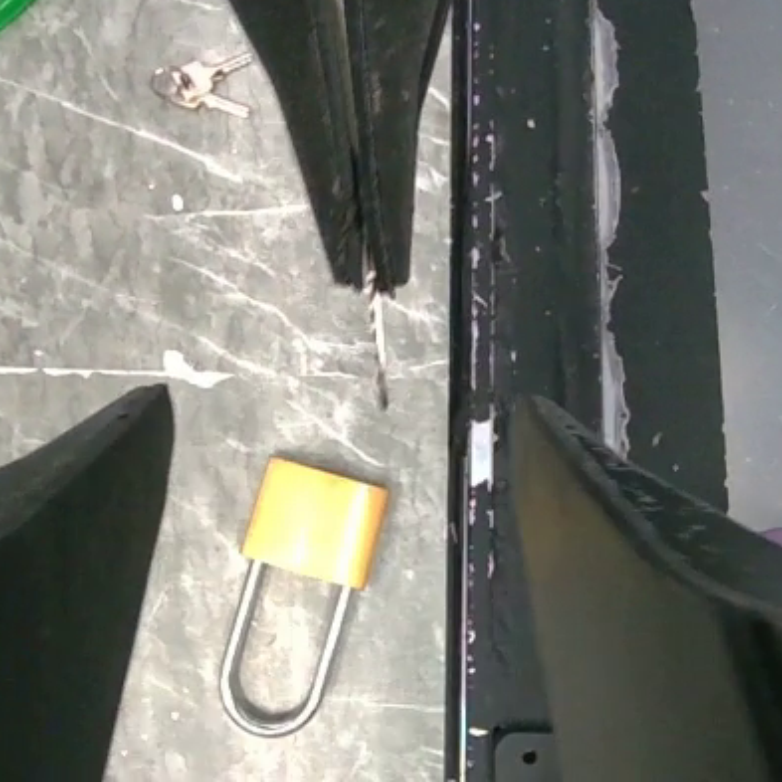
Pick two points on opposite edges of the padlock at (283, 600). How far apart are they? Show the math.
True span: about 4.6 cm
Endpoints: (243, 589), (345, 618)
Apparent span = sqrt((345 - 243)^2 + (618 - 589)^2) = 106 px
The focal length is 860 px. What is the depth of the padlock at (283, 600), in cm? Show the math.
Depth = focal length * true span / apparent span = 860 * 4.6 / 106 = 37.3 cm
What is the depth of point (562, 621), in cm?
11.0
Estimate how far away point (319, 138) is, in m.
0.117
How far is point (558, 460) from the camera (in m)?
0.113
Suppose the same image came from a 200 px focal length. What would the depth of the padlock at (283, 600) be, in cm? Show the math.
Depth = focal length * true span / apparent span = 200 * 4.6 / 106 = 8.7 cm
